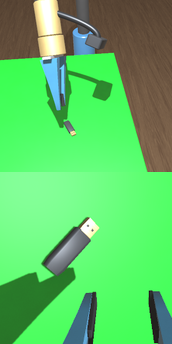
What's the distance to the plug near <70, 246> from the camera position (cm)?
The plug near <70, 246> sits about 22.2 cm away.
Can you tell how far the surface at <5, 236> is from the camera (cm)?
The surface at <5, 236> sits about 20.8 cm away.
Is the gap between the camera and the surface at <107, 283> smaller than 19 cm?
No.
